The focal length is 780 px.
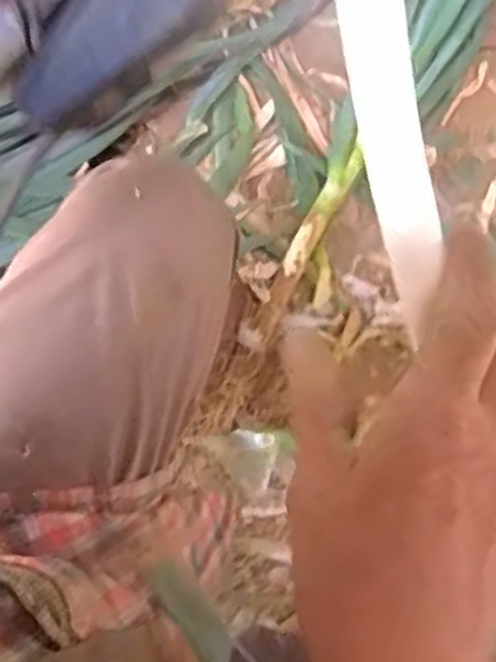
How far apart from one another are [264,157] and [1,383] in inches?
24.35

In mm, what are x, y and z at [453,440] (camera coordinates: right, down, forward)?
(63, 33, 242)

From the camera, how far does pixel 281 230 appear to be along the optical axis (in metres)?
0.921

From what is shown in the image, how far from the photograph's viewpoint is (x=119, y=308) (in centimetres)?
43.6

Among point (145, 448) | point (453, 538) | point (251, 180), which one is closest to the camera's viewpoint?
point (453, 538)

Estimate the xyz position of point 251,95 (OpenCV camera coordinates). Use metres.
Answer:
(0.005, -0.312, 0.997)

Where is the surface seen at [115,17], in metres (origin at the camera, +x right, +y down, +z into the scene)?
(-0.038, -0.090, 0.216)

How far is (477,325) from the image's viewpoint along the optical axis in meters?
0.253

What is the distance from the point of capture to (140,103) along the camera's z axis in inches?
39.23

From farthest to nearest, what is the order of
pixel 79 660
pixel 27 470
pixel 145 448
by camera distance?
pixel 145 448, pixel 27 470, pixel 79 660

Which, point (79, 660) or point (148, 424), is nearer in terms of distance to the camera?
point (79, 660)

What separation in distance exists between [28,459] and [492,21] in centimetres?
95.5

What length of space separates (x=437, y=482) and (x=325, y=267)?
2.195 ft

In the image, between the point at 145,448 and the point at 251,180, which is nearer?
the point at 145,448

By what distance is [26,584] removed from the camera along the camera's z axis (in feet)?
1.254

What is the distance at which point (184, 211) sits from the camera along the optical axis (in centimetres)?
44.1

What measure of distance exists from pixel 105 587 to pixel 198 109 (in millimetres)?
694

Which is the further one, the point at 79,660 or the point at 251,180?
the point at 251,180

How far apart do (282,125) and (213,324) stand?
0.578 meters

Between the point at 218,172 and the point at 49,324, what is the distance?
57.2 cm

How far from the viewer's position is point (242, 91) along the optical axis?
996 millimetres

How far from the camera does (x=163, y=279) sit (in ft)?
1.455

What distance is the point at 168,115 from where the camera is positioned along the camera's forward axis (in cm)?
100.5
